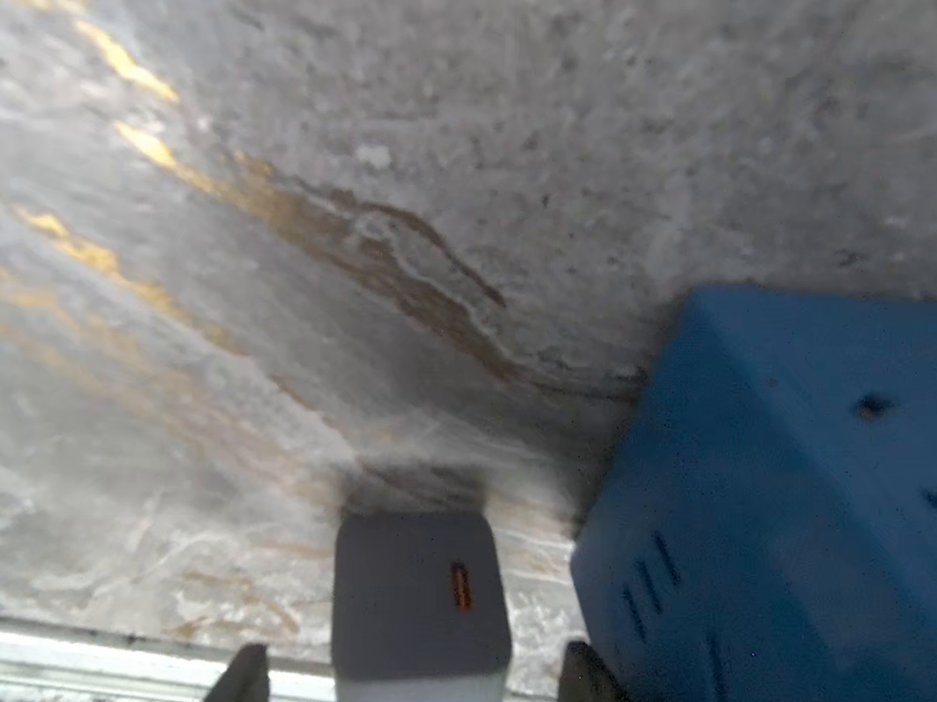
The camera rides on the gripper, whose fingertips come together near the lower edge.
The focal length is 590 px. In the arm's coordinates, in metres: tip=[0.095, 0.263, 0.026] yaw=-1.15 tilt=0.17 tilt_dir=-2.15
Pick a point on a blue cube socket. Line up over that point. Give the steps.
Blue cube socket: at (932, 567)
Where the gripper would land: (427, 682)
Gap right in the image ~ 0.040 m
Gap up in the image ~ 0.055 m
Image right, in the arm's axes = (cos(yaw), sin(yaw)) = (cos(-1.15), sin(-1.15)) = (0.408, -0.913)
Image up, in the arm's axes = (-sin(yaw), cos(yaw)) = (0.913, 0.408)
Move = gap right * image right + gap up * image up = 0.040 * (0.408, -0.913) + 0.055 * (0.913, 0.408) = (0.067, -0.014) m
Target = tip + move = (0.095, 0.263) + (0.067, -0.014) = (0.162, 0.249) m
Distance to move = sqrt(0.067**2 + (-0.014)**2) = 0.068 m
Lined up before the move (within 0.02 m)? 0.068 >= 0.02, so no
